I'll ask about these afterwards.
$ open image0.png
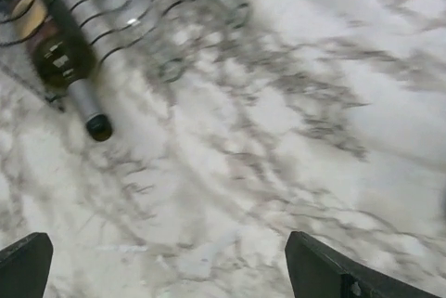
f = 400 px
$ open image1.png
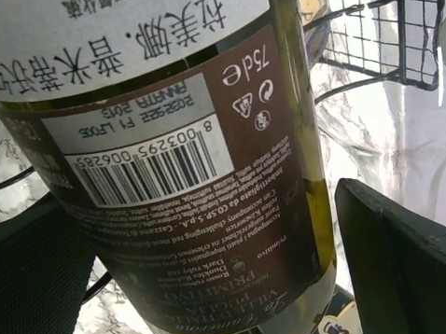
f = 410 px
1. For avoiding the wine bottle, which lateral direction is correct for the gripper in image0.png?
right
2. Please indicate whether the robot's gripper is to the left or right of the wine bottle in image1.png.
right
